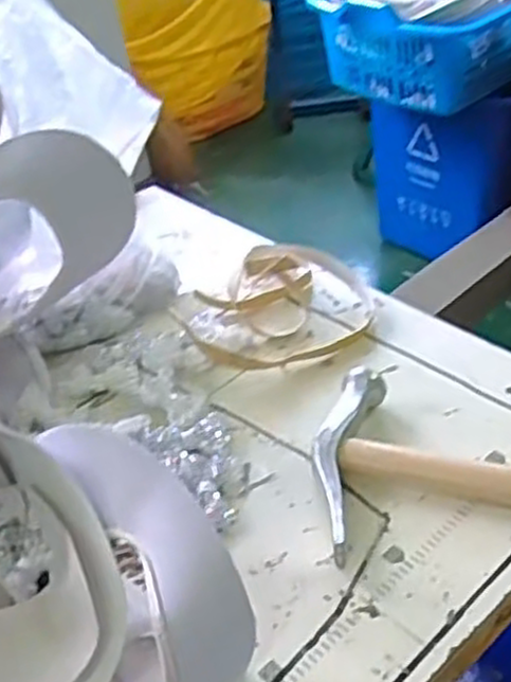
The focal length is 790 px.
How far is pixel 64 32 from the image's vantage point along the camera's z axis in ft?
1.899

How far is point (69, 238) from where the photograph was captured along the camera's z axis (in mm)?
551

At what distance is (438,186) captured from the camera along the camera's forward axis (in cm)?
183.8

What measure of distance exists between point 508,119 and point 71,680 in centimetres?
157.0

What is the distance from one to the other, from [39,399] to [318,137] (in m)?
2.237

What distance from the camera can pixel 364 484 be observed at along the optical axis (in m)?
0.476

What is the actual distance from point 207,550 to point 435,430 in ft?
0.715

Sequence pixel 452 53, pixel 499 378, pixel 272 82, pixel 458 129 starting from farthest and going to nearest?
pixel 272 82 → pixel 458 129 → pixel 452 53 → pixel 499 378

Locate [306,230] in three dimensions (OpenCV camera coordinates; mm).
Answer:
(143, -299, 2273)

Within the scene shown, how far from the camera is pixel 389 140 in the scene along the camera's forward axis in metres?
1.879

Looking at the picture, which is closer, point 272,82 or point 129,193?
point 129,193

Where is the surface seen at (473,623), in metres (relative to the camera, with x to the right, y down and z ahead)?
(0.115, 0.148, 0.396)

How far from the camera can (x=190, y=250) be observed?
718 millimetres

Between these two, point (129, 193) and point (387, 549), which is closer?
point (387, 549)

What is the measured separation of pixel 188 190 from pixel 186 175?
0.043 m

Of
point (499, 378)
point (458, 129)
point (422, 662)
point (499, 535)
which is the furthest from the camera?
point (458, 129)

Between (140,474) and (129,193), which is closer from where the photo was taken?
(140,474)

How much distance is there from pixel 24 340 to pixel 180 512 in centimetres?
25.8

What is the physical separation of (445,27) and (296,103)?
110.9 cm

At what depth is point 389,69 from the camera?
159.1 centimetres

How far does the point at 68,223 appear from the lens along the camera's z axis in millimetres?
549

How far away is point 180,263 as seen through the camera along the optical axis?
706mm

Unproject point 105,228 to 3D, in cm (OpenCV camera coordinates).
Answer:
(-10.2, -7.4, 55.9)
